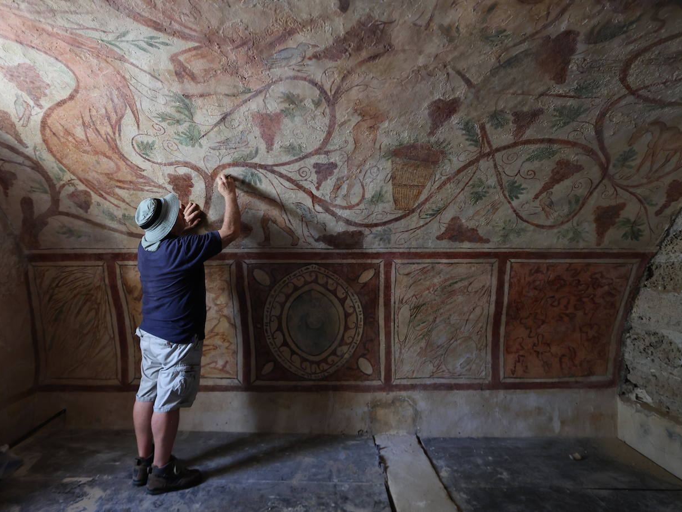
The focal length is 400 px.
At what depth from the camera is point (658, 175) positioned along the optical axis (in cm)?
279

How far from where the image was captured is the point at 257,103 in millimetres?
2397

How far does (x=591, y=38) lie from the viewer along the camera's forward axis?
2129mm

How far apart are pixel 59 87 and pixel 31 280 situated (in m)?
1.70

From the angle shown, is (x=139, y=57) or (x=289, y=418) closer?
(x=139, y=57)

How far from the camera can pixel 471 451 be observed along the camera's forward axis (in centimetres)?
310

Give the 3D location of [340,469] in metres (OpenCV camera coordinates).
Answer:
(0.00, 1.51, 2.83)

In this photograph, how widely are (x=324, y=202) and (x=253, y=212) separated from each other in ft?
1.77

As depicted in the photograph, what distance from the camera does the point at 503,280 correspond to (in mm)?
3195

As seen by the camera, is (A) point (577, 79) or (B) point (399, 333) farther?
(B) point (399, 333)

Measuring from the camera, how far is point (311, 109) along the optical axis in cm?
243

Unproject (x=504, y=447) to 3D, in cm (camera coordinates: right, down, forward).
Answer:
(129, 151, 317)

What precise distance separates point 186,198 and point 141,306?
3.24 feet

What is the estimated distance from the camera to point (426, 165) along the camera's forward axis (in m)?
2.72

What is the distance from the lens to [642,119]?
2506 millimetres

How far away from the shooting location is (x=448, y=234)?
306cm

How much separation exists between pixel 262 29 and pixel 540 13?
142 cm

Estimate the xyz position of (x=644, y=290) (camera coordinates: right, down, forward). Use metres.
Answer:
(2.42, 0.27, 3.22)

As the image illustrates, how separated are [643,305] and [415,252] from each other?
1888 mm

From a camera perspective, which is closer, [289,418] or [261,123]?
[261,123]

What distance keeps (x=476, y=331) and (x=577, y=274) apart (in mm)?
906
